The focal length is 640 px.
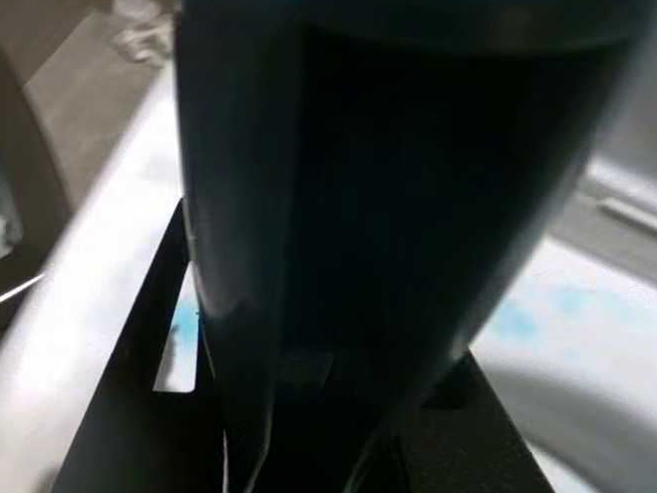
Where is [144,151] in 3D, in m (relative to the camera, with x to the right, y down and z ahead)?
(-0.067, -0.035, 0.227)

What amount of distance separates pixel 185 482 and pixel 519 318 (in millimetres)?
175

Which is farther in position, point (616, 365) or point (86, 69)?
point (86, 69)

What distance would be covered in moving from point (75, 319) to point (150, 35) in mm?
643

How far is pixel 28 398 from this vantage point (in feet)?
0.587

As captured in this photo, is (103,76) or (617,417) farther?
(103,76)

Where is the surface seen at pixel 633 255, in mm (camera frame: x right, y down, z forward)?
(102, 3, 234)

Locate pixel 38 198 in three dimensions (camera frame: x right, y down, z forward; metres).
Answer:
(-0.169, -0.029, 0.350)

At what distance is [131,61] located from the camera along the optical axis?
0.778 m

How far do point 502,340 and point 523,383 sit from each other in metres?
0.018

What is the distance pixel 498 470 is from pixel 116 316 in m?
0.146

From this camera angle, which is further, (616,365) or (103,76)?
(103,76)

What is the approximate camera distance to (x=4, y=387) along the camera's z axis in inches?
7.05

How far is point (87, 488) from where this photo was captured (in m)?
0.065

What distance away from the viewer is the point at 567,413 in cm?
23.9

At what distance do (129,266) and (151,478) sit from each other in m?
0.147

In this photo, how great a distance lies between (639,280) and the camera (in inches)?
9.43

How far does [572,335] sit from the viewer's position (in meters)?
0.226

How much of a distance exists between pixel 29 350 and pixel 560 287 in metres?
0.177

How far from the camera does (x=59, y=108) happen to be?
2.411 ft

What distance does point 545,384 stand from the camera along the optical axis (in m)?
0.229
